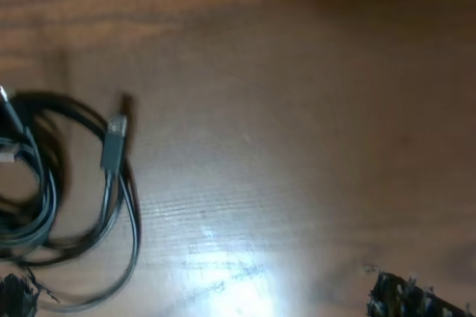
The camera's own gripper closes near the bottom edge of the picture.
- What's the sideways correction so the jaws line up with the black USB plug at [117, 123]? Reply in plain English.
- For the fingers to line up with the black USB plug at [117, 123], the hand should shift 5.0 cm left.
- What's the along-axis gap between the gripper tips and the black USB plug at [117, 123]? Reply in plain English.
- The axial distance from the jaws to the black USB plug at [117, 123] is 14.2 cm.
